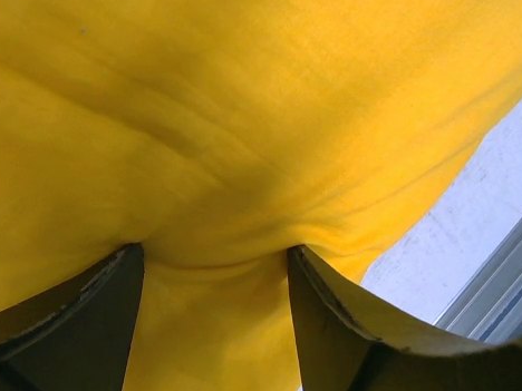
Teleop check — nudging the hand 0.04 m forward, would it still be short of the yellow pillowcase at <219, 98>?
no
